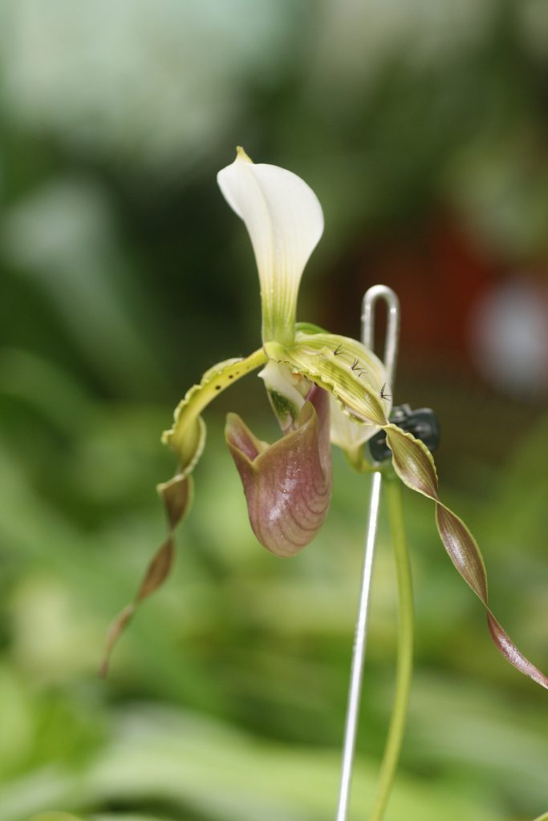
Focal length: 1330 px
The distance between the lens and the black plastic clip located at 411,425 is 11.8 inches.
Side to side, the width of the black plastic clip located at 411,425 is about 0.7 inches.
